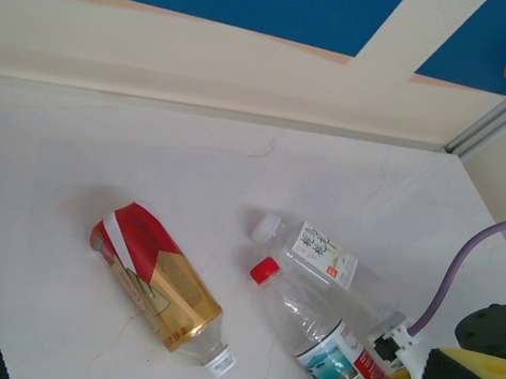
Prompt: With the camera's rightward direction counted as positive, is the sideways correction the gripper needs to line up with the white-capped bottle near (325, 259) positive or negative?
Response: positive

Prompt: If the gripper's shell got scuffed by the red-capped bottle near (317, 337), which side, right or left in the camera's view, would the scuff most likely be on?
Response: right

